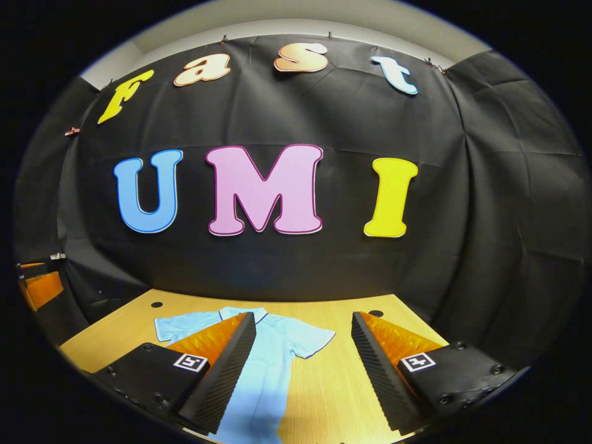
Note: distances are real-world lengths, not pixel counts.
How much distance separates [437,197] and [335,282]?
54.5cm

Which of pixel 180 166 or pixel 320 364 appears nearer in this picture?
pixel 320 364

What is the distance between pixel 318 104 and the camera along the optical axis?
1.860 feet

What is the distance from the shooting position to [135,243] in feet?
1.974

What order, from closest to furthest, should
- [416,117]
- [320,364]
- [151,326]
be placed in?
[320,364] < [151,326] < [416,117]

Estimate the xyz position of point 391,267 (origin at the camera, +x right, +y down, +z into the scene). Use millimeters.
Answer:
(355, 194, 659)

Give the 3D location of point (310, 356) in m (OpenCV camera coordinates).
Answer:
(0.032, 0.378, 0.385)

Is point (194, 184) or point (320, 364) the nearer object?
point (320, 364)

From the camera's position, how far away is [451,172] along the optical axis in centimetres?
59.4

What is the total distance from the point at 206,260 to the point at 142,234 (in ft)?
0.984

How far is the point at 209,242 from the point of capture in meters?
0.624

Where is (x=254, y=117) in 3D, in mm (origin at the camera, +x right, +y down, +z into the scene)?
(-138, -392, 560)

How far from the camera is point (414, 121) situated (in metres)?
0.581

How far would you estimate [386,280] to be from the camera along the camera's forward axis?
2.204 ft

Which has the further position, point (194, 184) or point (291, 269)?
point (291, 269)

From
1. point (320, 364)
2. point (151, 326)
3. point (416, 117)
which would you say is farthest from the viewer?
point (416, 117)

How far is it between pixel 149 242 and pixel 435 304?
1.208m

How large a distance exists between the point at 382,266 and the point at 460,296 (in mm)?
386

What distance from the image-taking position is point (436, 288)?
2.082 ft

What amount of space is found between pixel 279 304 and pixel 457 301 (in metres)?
0.722

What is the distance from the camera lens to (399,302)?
0.605 meters

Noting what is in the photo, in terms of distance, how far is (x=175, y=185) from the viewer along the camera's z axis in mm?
567

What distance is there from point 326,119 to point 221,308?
2.801 feet
